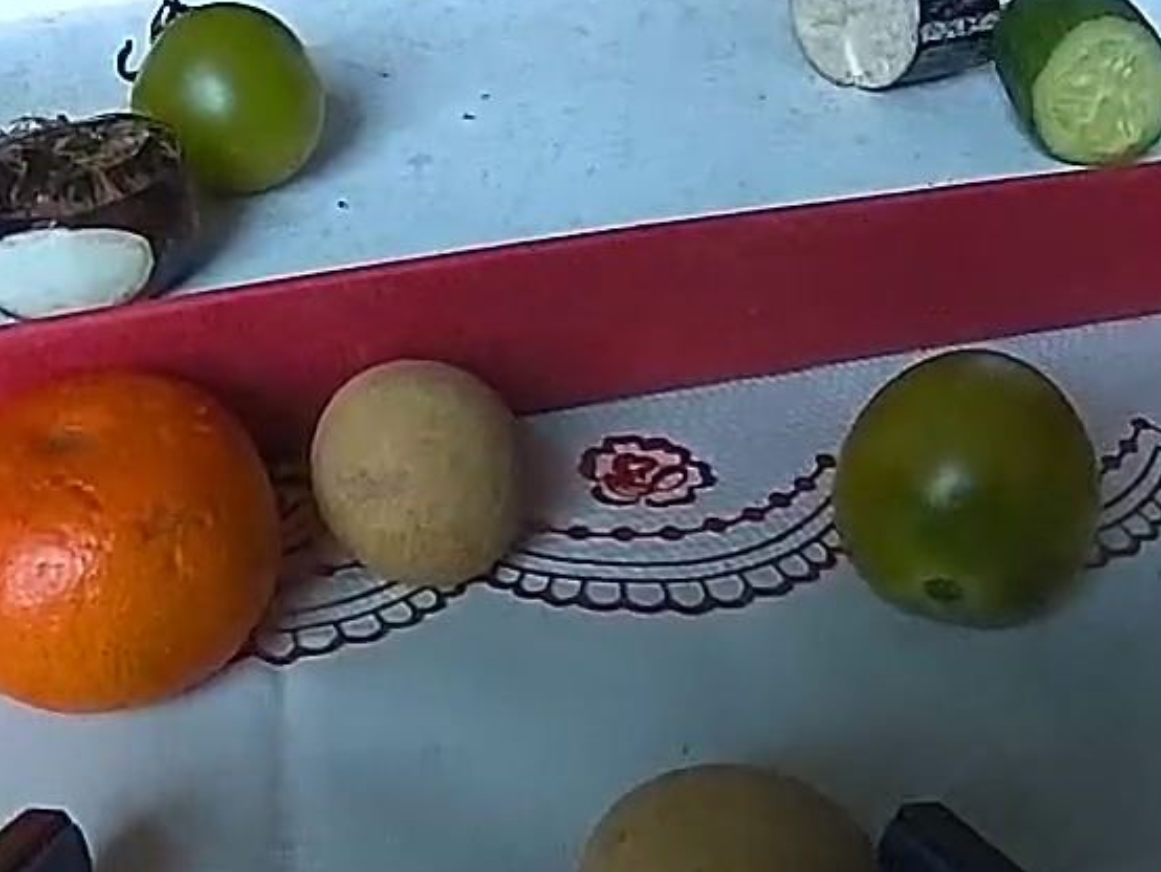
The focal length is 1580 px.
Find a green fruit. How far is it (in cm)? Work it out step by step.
Location: (960, 497)
Edge pixels: (965, 351), (965, 623)
Size in the image = 623 - 351 = 272 px
True size ≈ 3.4 cm
Distance = focal length × true size / size in the image = 1580 × 3.4 / 272 = 19.8 cm
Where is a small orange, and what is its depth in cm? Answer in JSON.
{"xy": [99, 535], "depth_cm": 17.0}
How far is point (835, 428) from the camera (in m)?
0.229
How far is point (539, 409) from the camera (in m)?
0.229
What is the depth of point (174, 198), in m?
0.247
